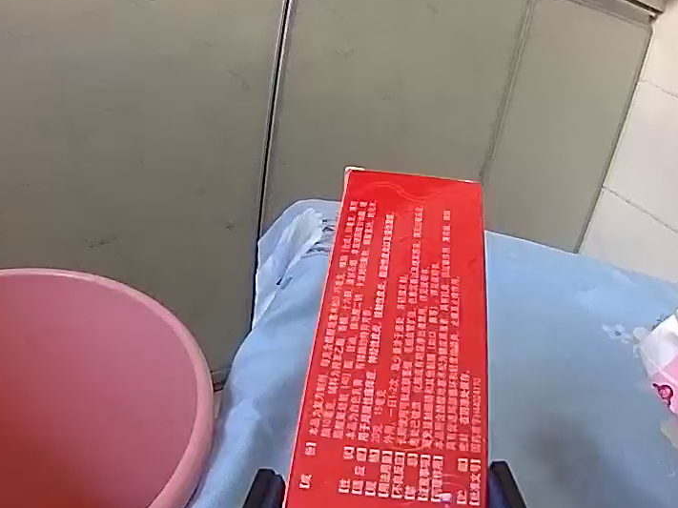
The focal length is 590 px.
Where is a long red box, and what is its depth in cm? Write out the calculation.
Location: (395, 423)
Opposite edges: (298, 424), (487, 436)
Size in the image = √((487 − 298)² + (436 − 424)²) = 189 px
Physical size ≈ 3.9 cm
Distance from the camera = focal length × physical size / size in the image = 590 × 3.9 / 189 = 12.2 cm
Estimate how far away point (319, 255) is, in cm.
35.3
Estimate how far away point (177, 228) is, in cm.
69.1
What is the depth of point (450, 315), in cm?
13.7
